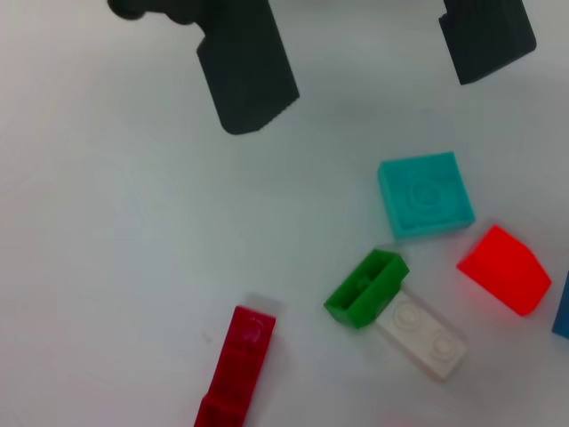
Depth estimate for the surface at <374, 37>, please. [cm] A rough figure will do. Approx. 27 cm
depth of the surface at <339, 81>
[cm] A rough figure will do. Approx. 25 cm
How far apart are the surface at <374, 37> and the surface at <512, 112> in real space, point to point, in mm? Approx. 74 mm
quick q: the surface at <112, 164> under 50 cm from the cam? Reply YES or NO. YES
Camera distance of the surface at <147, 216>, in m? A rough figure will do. Approx. 0.22 m
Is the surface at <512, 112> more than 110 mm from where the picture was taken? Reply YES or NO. YES
